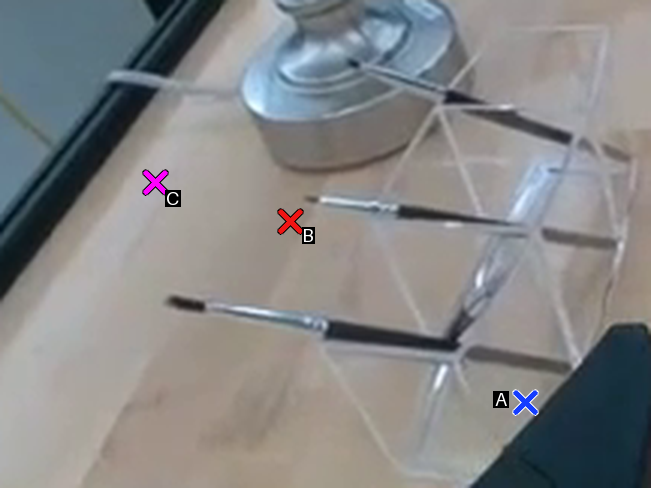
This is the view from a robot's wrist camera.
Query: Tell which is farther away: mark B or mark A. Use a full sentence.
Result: Depth comparison of mark B and mark A: the farther is mark B.
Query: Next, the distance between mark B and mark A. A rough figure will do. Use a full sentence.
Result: A straight line from mark B to mark A would be 184mm long.
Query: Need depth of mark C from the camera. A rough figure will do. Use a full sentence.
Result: In camera coordinates, mark C has a depth of 591mm.
